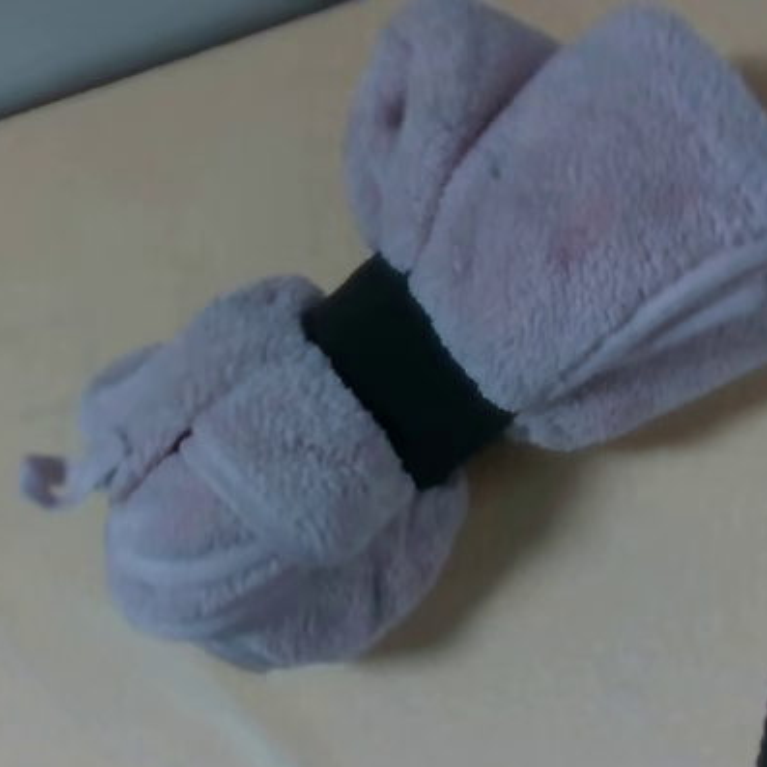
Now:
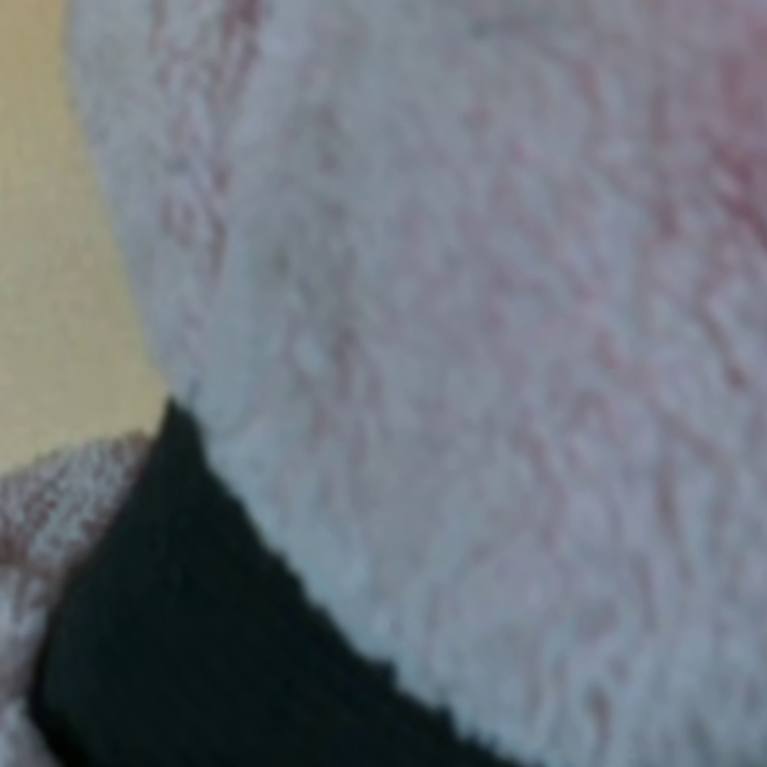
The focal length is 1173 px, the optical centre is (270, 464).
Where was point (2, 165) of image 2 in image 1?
[267, 128]
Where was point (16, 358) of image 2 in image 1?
[252, 211]
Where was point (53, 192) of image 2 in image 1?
[286, 144]
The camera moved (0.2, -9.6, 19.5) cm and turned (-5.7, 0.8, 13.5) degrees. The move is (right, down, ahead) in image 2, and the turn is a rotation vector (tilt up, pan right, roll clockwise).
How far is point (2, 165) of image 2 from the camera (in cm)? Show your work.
Match in image 1: (267, 128)
Lens distortion: small
Without the rotation = (267, 128) rotated by (5.7, -0.8, -13.5) degrees = (155, 11)
Shift in y = 11 - 165 = -154 px
Pixels from centre = 11 - 464 = -453 px
Depth = (focal length · move down - pixels from centre · move ahead) / shift = (1173 · (-9.6) - (-453) · 19.5) / (-154) = (-11260.8 - (-8833.5)) / (-154) = -2427.3 / (-154) = 15.8 cm
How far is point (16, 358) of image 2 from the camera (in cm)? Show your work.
Match in image 1: (252, 211)
Lens distortion: small
Without the rotation = (252, 211) rotated by (5.7, -0.8, -13.5) degrees = (161, 100)
Shift in y = 100 - 358 = -258 px
Pixels from centre = 100 - 464 = -364 px
Depth = (focal length · move down - pixels from centre · move ahead) / shift = (1173 · (-9.6) - (-364) · 19.5) / (-258) = (-11260.8 - (-7098)) / (-258) = -4162.8 / (-258) = 16.1 cm
